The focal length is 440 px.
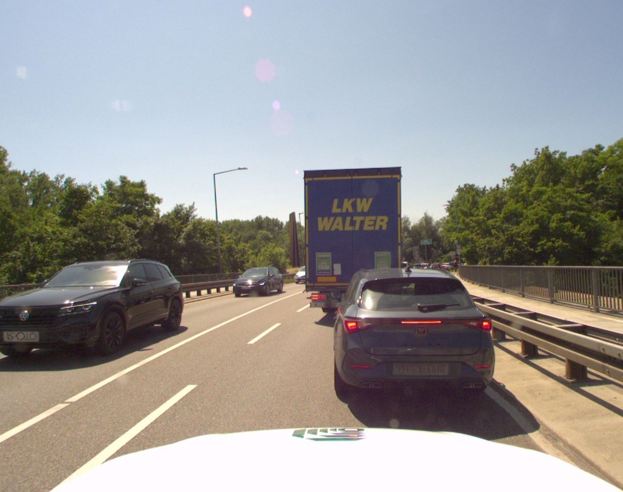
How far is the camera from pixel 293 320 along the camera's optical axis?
12.0 m

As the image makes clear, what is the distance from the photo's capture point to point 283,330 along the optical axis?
1020cm

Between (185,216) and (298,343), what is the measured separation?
3040cm

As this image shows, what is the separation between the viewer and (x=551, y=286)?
11674mm

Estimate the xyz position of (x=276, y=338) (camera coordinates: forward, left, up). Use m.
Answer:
(9.14, 0.71, -1.90)

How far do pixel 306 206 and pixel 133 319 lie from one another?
5.36 metres

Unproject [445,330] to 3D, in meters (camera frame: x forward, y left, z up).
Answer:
(4.27, -1.32, -0.82)

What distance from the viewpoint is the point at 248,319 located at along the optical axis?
12558 mm

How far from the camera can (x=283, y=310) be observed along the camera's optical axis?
48.2 feet

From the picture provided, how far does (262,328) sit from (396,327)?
665 cm

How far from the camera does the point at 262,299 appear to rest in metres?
20.2

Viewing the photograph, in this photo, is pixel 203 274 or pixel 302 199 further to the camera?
pixel 203 274

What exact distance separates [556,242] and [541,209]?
3.66 meters

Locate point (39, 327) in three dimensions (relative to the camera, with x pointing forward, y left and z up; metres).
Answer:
(7.38, 4.50, -1.34)

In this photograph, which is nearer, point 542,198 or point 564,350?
point 564,350

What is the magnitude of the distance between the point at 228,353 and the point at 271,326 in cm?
332

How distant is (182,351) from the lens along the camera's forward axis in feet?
25.5

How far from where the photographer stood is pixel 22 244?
35.1 metres

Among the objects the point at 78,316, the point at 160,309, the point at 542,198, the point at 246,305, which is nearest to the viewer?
the point at 78,316

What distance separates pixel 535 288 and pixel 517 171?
58081mm

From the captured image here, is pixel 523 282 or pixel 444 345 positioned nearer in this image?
pixel 444 345

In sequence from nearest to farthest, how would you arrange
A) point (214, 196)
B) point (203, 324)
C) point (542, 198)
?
point (203, 324)
point (214, 196)
point (542, 198)

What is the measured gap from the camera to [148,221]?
31141 mm
